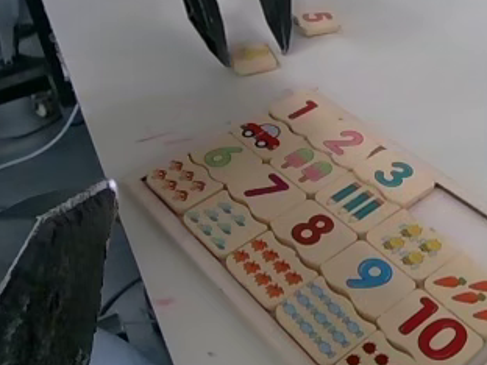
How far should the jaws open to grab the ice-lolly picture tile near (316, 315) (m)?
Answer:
Somewhere near 0.034 m.
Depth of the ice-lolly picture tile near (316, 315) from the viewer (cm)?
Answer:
It's 25.3 cm away.
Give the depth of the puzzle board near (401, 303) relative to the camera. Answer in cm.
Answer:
It's roughly 25.4 cm from the lens.
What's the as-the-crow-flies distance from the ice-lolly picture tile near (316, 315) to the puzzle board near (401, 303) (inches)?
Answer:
Around 1.4 in, point to point.
